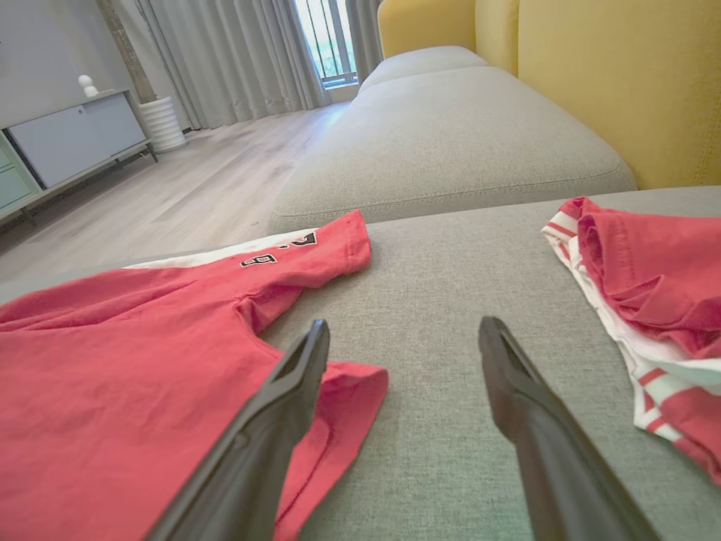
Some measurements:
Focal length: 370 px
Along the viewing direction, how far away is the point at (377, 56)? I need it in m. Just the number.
3.253
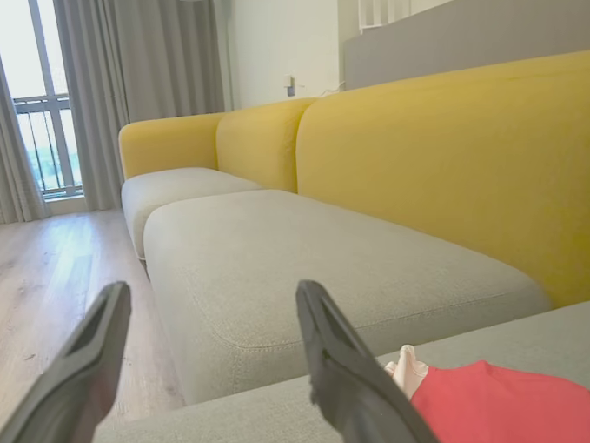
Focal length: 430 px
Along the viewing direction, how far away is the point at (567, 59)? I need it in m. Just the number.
0.818
